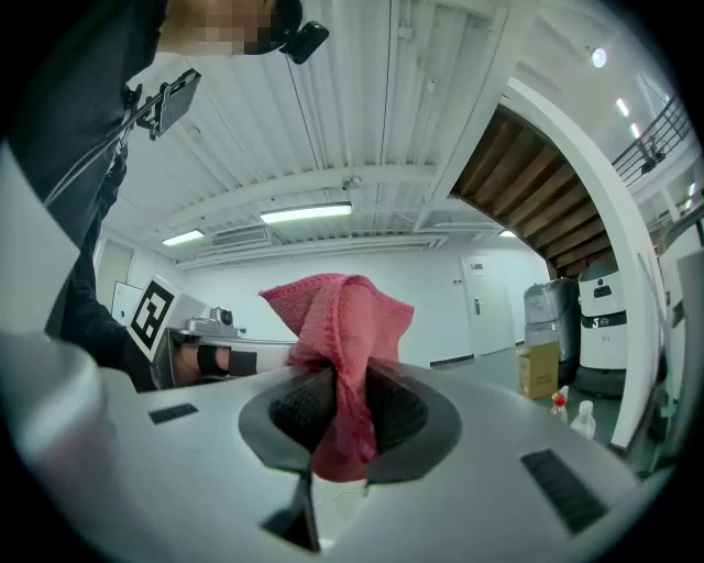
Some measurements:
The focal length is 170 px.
In camera coordinates, the spot at x=311, y=202 has a depth of 2.31 m.
The estimated depth of the spot at x=442, y=293 from the camera is 2.92 m.
The distance from the camera to the spot at x=251, y=316 is 3.05 m.
The spot at x=451, y=247 sits 3.11 m from the camera.
